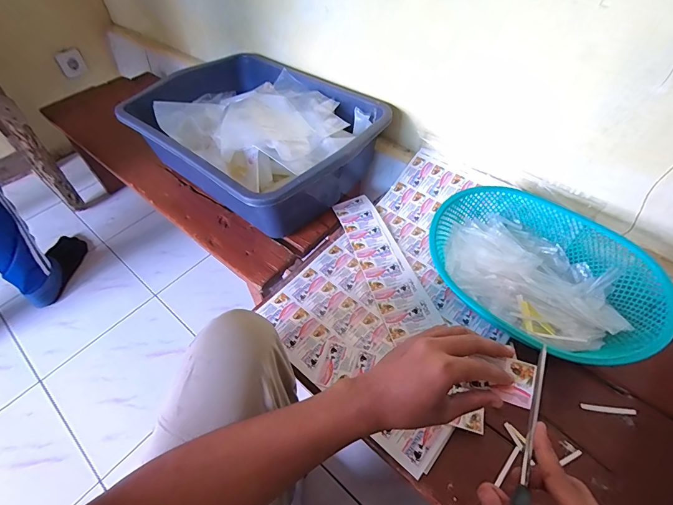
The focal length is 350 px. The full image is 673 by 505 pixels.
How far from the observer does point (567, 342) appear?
1.580 ft

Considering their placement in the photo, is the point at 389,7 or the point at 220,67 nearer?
the point at 389,7

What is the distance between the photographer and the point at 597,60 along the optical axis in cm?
46.7

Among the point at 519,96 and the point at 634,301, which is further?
the point at 519,96

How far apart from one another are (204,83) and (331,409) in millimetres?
822

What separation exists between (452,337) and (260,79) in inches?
32.23

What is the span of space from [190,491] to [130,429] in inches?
23.25

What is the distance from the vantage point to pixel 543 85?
20.82 inches

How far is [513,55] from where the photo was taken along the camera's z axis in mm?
541

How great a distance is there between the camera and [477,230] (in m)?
0.560

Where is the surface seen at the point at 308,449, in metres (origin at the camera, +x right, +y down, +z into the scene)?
(-0.026, 0.180, 0.319)

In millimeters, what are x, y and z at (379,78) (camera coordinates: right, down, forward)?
(86, -351, 708)

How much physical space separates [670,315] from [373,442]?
15.62 inches

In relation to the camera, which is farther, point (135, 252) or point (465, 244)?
point (135, 252)

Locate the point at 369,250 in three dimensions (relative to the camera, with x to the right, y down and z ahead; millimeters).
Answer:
(60, -3, 636)

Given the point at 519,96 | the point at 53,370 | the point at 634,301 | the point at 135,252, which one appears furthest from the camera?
the point at 135,252

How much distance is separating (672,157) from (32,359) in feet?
4.319

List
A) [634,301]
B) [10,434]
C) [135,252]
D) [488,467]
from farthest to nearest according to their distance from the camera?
1. [135,252]
2. [10,434]
3. [634,301]
4. [488,467]

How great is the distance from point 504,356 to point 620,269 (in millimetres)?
277

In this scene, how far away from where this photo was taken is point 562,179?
58.2 centimetres

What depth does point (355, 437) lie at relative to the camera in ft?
1.083

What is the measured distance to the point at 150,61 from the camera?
130.3cm

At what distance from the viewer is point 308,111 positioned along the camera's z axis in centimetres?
75.5
